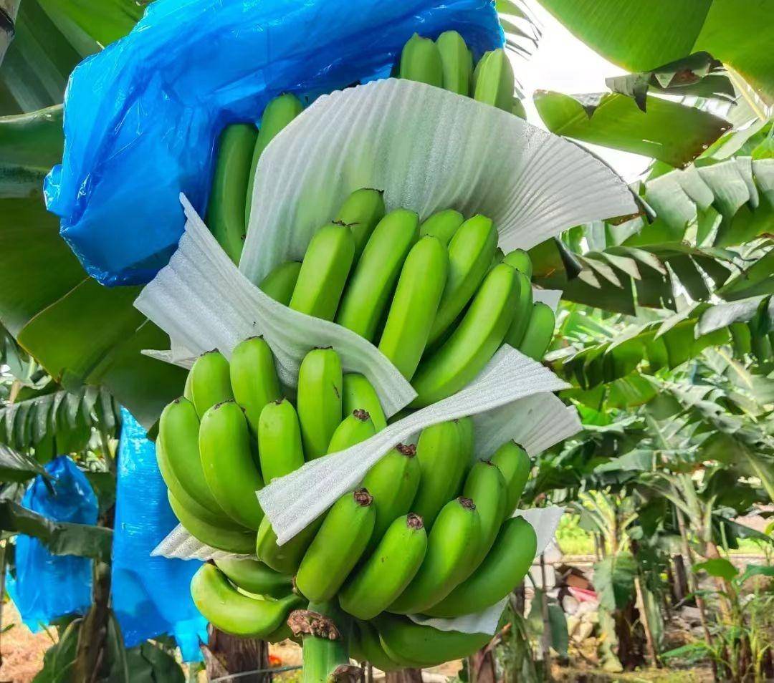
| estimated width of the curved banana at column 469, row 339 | 4.5 cm |
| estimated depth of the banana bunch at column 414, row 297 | 105.4 cm |
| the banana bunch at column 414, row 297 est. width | 39.2 cm |
